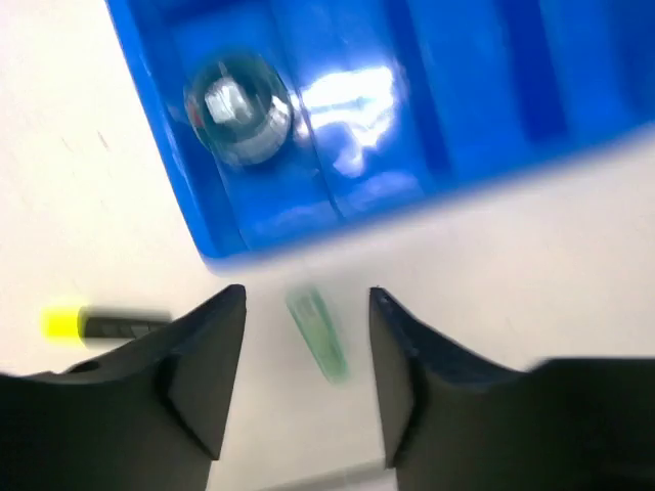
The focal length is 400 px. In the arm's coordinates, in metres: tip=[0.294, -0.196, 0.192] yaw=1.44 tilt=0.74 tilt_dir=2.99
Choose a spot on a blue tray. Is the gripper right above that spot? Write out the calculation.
Blue tray: at (424, 97)
Where the gripper would land: (310, 236)
Error right in the image ≈ 0.087 m
Error up in the image ≈ 0.109 m
Image right, in the arm's axes = (cos(yaw), sin(yaw)) = (cos(1.44), sin(1.44)) = (0.130, 0.991)
Image up, in the arm's axes = (-sin(yaw), cos(yaw)) = (-0.991, 0.130)
Move = error right × image right + error up × image up = 0.087 × (0.130, 0.991) + 0.109 × (-0.991, 0.130) = (-0.097, 0.100) m
Target = tip + move = (0.294, -0.196) + (-0.097, 0.100) = (0.197, -0.096) m
Distance to move = √((-0.097)² + 0.100²) = 0.139 m
Lined up (within 0.02 m)? 0.139 ≥ 0.02, so no
